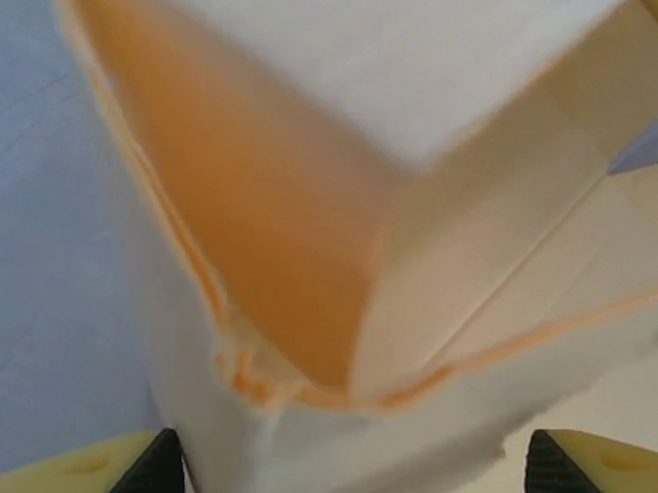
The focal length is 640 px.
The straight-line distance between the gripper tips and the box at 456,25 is 6.7 cm.
